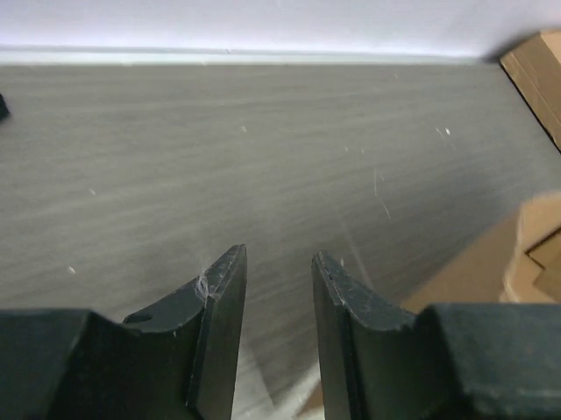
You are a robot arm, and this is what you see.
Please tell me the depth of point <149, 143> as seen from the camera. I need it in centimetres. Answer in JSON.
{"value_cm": 26.1}

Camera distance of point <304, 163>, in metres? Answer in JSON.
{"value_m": 0.319}

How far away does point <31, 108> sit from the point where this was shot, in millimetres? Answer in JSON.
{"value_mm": 233}

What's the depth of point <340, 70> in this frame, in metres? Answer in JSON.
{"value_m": 0.391}

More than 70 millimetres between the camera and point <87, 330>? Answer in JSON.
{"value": false}

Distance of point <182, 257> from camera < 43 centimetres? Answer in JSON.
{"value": true}

